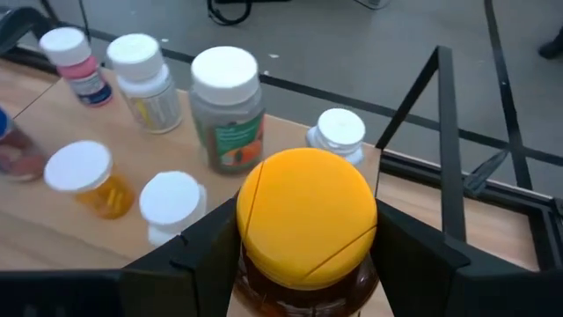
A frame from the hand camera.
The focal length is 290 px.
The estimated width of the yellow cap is 0.044 metres.
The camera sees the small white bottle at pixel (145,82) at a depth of 0.267 metres.
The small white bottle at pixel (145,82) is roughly 0.047 metres across.
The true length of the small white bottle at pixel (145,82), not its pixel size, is 0.102 metres.
